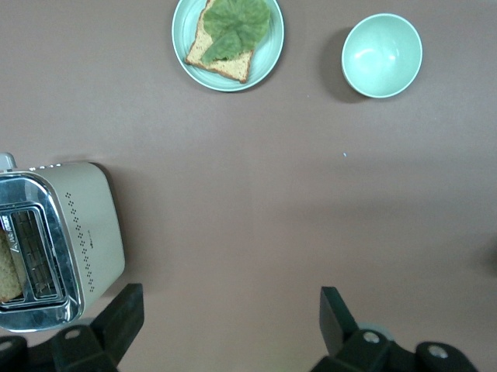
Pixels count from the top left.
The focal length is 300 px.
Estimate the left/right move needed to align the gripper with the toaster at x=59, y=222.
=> My estimate is 27.0 centimeters to the left.
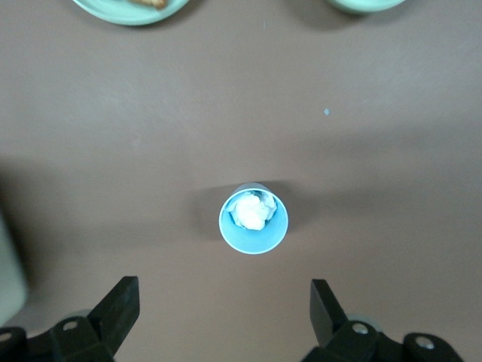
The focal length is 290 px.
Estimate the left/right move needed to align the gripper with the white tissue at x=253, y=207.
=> My estimate is 2.2 centimeters to the right.
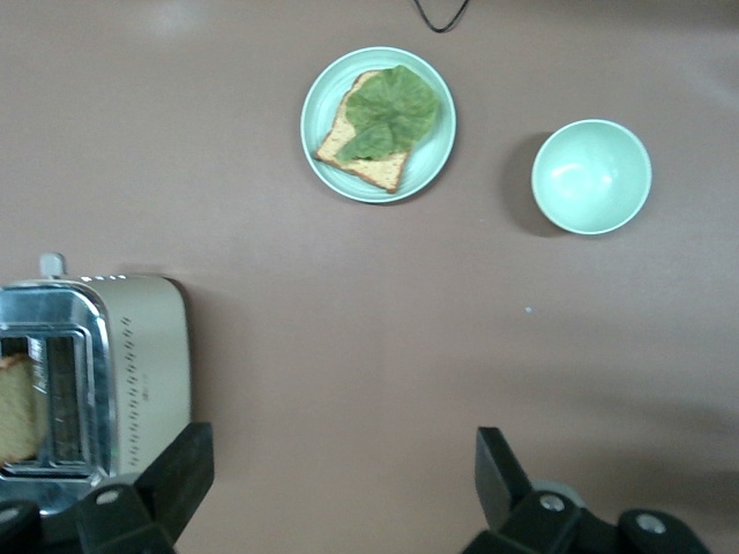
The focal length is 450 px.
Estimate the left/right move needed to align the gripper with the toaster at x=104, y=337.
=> My estimate is 26.9 centimeters to the left.
